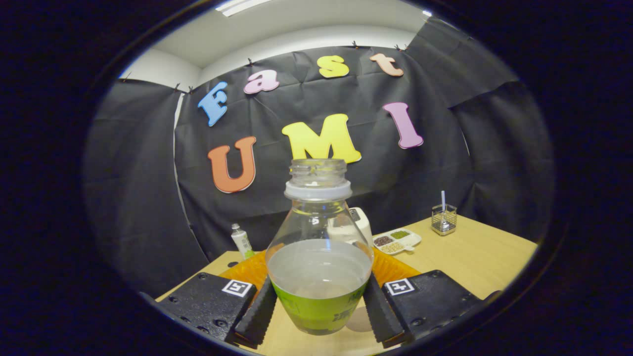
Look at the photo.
How far does the camera sit from the divided tray near (398, 241)? Reply in plain English.
The estimated depth of the divided tray near (398, 241) from the camera is 472 millimeters.

How far does the camera sit from the point at (426, 271)? Reply in plain English.
The estimated depth of the point at (426, 271) from the camera is 268 millimeters.

How far does the camera sit from the point at (348, 163)? Reply in plain English.
The estimated depth of the point at (348, 163) from the camera is 695 millimeters.

How far does the camera sit from the small tube near (242, 241)? Reply in plain English.
The estimated depth of the small tube near (242, 241) from the camera is 492 millimeters.

How far does the camera sit from the point at (313, 134)? Reply in plain English.
The estimated depth of the point at (313, 134) from the camera is 712 millimeters.

How far does the camera sit from the point at (415, 147)? Reply in plain English.
The estimated depth of the point at (415, 147) from the camera is 687 millimeters.

What's the depth of the point at (318, 84) in this frame? Reply in plain English.
The z-distance from the camera to the point at (318, 84) is 721 millimeters.

distance from camera to the point at (296, 64)? Reply in plain English.
Seen from the camera, the point at (296, 64) lies at a depth of 738 millimeters.

